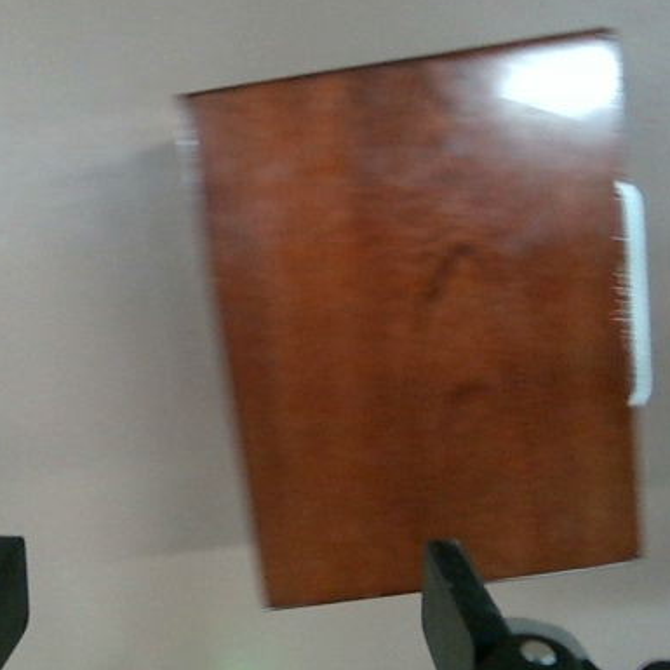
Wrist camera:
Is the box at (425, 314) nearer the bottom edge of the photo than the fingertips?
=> no
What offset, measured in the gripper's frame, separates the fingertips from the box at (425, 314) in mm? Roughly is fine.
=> right 109 millimetres / up 43 millimetres / forward 261 millimetres
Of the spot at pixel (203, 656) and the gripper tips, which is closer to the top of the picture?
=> the gripper tips
